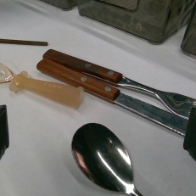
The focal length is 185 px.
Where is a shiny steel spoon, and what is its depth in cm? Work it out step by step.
Position in the image: (102, 159)
Opposite edges: (91, 180), (127, 151)
Size in the image = √((127 − 91)² + (180 − 151)²) = 46 px
True size ≈ 3.2 cm
Depth = focal length × true size / size in the image = 185 × 3.2 / 46 = 12.9 cm
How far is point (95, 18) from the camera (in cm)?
26.8
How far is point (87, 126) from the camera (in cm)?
13.4
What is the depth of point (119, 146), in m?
0.130
